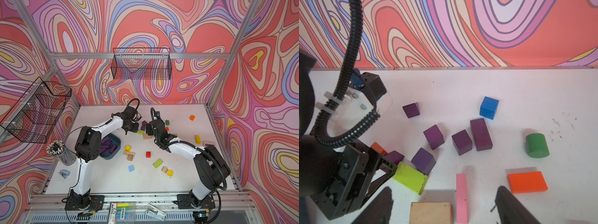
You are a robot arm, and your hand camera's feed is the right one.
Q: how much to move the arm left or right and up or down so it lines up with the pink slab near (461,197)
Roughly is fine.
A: Right: 0.03 metres, down: 0.11 metres.
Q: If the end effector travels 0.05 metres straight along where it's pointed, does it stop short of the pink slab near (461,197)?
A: Yes.
